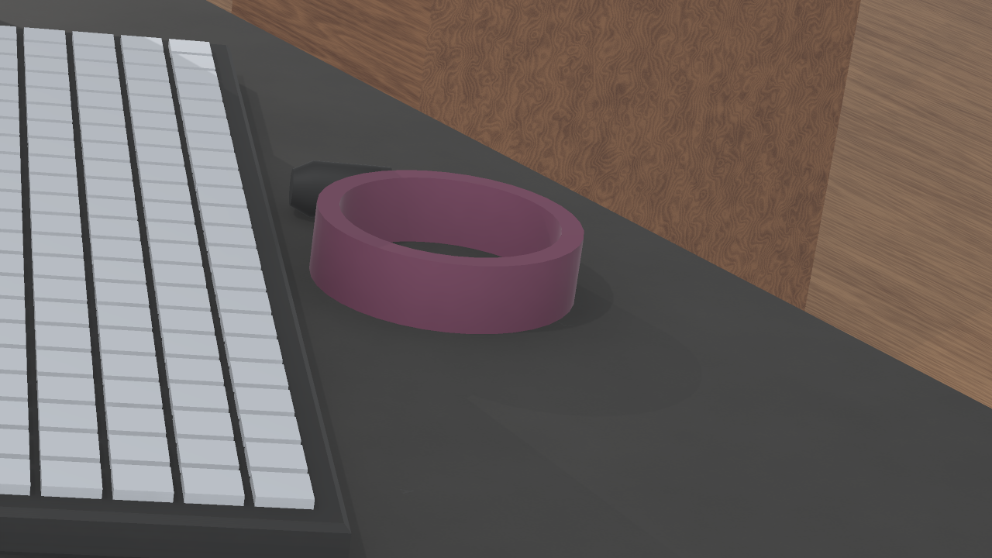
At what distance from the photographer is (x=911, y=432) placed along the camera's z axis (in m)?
0.944

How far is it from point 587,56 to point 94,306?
149.4 cm

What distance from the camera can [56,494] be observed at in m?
0.788

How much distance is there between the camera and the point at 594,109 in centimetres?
241.1

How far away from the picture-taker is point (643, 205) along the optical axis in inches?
98.00

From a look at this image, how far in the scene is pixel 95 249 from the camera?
0.953m

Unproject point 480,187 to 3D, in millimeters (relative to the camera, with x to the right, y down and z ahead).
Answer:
(-6, -32, 1040)

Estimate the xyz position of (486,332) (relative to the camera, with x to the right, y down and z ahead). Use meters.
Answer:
(-0.003, 0.017, 0.974)

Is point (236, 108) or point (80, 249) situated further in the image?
point (236, 108)

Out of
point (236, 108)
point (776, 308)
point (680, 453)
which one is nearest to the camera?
point (680, 453)

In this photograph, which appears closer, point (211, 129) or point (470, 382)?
point (470, 382)

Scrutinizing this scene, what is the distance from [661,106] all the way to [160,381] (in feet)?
5.308

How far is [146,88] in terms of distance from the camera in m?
1.114

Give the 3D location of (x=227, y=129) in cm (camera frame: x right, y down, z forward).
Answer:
(-9.8, -5.5, 108.3)

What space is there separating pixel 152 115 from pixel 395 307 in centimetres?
16.3

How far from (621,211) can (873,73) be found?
1415 mm

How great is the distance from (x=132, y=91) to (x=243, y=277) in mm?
185

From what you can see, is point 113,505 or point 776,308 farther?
point 776,308

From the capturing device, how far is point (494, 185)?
1.041 metres

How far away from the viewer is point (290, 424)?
0.845 m

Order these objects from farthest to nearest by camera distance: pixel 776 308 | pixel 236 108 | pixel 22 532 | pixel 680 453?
pixel 236 108
pixel 776 308
pixel 680 453
pixel 22 532

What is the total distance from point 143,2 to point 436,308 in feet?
1.190

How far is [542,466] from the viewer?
2.895ft
